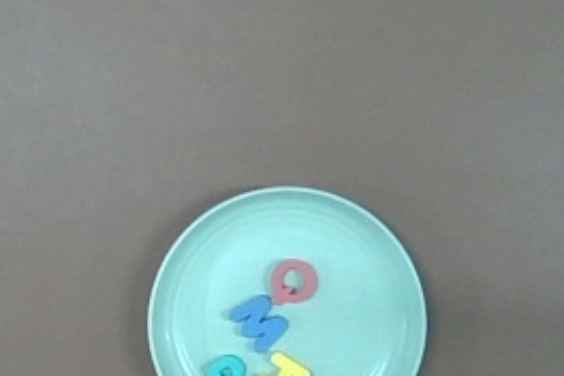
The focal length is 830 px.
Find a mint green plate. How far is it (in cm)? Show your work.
Pixel: (359, 334)
Edges: (148, 324), (426, 324)
Span in pixels = 426 - 148 = 278 px
Real span: about 20.0 cm
Distance = focal length * real span / span in pixels = 830 * 20.0 / 278 = 59.7 cm
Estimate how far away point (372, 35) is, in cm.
59.9
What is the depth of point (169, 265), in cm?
59.8
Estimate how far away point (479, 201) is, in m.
0.61
